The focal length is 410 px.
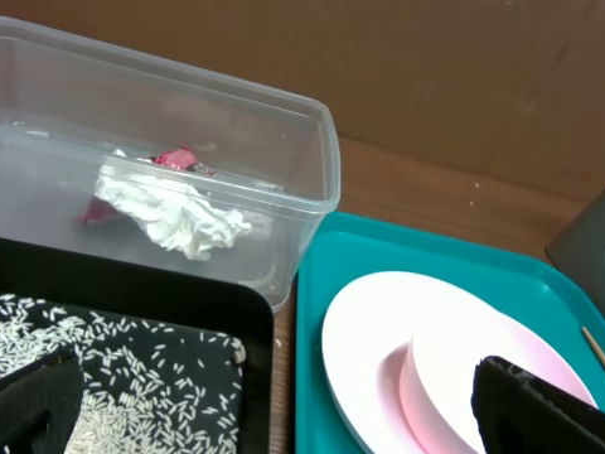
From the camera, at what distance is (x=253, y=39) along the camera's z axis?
0.543 m

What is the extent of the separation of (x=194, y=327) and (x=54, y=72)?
0.280 m

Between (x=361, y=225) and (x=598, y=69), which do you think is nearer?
(x=361, y=225)

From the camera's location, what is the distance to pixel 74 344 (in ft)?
0.791

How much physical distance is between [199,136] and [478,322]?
0.981ft

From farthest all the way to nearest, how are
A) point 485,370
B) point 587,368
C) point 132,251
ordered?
point 587,368 → point 132,251 → point 485,370

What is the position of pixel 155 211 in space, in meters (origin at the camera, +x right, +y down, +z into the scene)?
(-0.095, -0.010, 0.260)

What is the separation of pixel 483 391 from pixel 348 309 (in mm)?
218

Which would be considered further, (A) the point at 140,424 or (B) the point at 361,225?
(B) the point at 361,225

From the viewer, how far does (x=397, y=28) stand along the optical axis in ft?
1.731

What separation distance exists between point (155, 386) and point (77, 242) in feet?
0.387

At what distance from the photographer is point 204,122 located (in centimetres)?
39.9

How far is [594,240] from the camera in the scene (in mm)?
459

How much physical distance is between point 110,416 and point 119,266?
87mm

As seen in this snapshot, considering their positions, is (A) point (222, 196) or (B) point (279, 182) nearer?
(A) point (222, 196)

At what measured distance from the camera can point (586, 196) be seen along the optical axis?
66.3 centimetres

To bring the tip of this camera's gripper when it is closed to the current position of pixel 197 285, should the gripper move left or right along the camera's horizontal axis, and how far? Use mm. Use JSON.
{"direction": "left", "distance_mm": 62}

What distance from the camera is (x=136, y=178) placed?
0.770 feet

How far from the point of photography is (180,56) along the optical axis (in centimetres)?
56.1

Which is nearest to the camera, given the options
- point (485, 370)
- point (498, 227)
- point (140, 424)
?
point (485, 370)

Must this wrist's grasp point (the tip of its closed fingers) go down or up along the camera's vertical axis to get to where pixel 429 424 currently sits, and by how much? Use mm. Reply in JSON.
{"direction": "down", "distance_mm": 76}

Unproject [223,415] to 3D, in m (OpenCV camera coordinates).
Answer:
(-0.047, 0.111, 0.237)

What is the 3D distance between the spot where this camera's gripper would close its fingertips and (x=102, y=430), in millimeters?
169

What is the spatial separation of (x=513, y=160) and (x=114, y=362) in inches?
23.96

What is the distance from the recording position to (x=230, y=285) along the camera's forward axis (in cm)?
26.0

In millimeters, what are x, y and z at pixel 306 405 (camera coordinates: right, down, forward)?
(2, 109, 250)

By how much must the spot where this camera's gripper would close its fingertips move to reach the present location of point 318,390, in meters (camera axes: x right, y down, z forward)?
(0.016, 0.073, 0.174)
